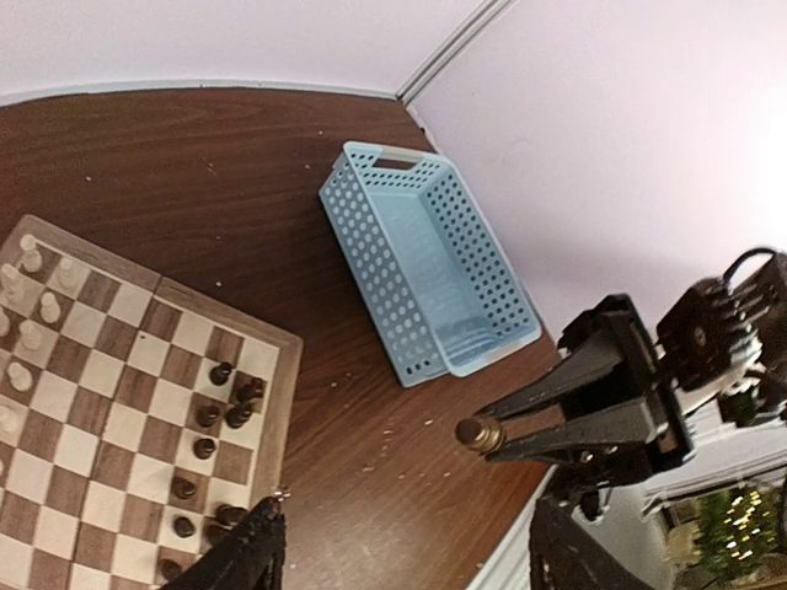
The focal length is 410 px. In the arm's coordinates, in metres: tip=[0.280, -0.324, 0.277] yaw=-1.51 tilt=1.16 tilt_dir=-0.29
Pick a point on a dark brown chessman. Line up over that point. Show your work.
Dark brown chessman: at (209, 414)
Going straight down, the gripper lands at: (204, 527)
Error right in the image ≈ -0.015 m
Error up in the image ≈ 0.081 m
Image right, in the arm's axes = (cos(yaw), sin(yaw)) = (cos(-1.51), sin(-1.51)) = (0.061, -0.998)
Image up, in the arm's axes = (-sin(yaw), cos(yaw)) = (0.998, 0.061)
Move = error right * image right + error up * image up = -0.015 * (0.061, -0.998) + 0.081 * (0.998, 0.061) = (0.080, 0.020) m
Goal = tip + move = (0.280, -0.324) + (0.080, 0.020) = (0.360, -0.304) m
Length of the move = sqrt(0.080^2 + 0.020^2) = 0.082 m
Already lined up (within 0.02 m)? 0.082 >= 0.02, so no
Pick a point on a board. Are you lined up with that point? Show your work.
Board: at (96, 451)
Going straight down, the gripper lands at: (204, 527)
Error right in the image ≈ -0.089 m
Error up in the image ≈ 0.033 m
Image right, in the arm's axes = (cos(yaw), sin(yaw)) = (cos(-1.51), sin(-1.51)) = (0.061, -0.998)
Image up, in the arm's axes = (-sin(yaw), cos(yaw)) = (0.998, 0.061)
Move = error right * image right + error up * image up = -0.089 * (0.061, -0.998) + 0.033 * (0.998, 0.061) = (0.028, 0.091) m
Goal = tip + move = (0.280, -0.324) + (0.028, 0.091) = (0.308, -0.233) m
Length of the move = sqrt(0.028^2 + 0.091^2) = 0.095 m
Lined up (within 0.02 m)? 0.095 >= 0.02, so no
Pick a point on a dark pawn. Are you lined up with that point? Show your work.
Dark pawn: at (219, 374)
Going straight down, the gripper lands at: (204, 527)
Error right in the image ≈ -0.013 m, ignoring height (the point only appears right of the landing spot because of the viewpoint)
Error up in the image ≈ 0.116 m
Image right, in the arm's axes = (cos(yaw), sin(yaw)) = (cos(-1.51), sin(-1.51)) = (0.061, -0.998)
Image up, in the arm's axes = (-sin(yaw), cos(yaw)) = (0.998, 0.061)
Move = error right * image right + error up * image up = -0.013 * (0.061, -0.998) + 0.116 * (0.998, 0.061) = (0.115, 0.020) m
Goal = tip + move = (0.280, -0.324) + (0.115, 0.020) = (0.395, -0.304) m
Length of the move = sqrt(0.115^2 + 0.020^2) = 0.117 m
Lined up (within 0.02 m)? 0.117 >= 0.02, so no
